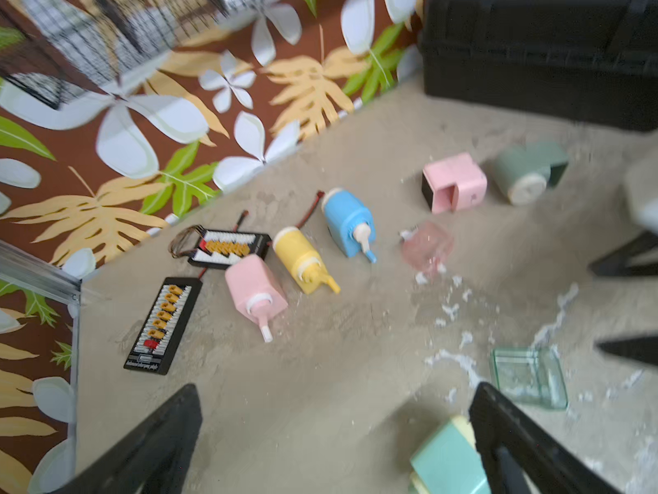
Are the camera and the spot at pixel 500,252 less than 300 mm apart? No
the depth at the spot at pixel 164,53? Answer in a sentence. Looking through the camera, the spot at pixel 164,53 is about 446 mm away.
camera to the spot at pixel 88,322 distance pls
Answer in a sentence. The camera depth at the spot at pixel 88,322 is 518 mm.
